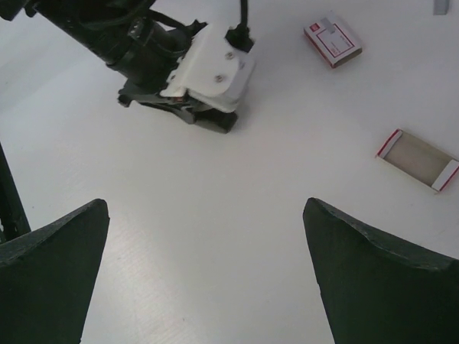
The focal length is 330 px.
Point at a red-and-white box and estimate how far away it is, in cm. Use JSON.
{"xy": [329, 34], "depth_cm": 39.9}
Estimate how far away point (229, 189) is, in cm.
39.1
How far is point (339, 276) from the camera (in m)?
0.111
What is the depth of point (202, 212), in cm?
39.3
